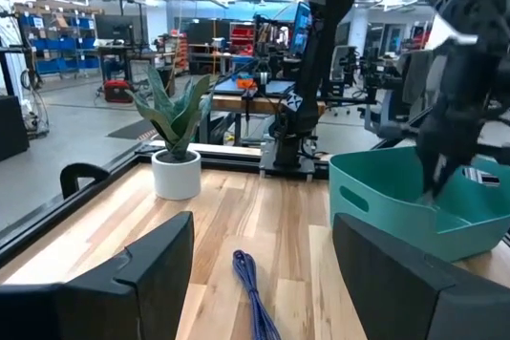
To aim at the teal plastic tub at (469, 233), where should the TCP go, across and up or down? No need to be exact. Right: 29 cm, then down: 16 cm
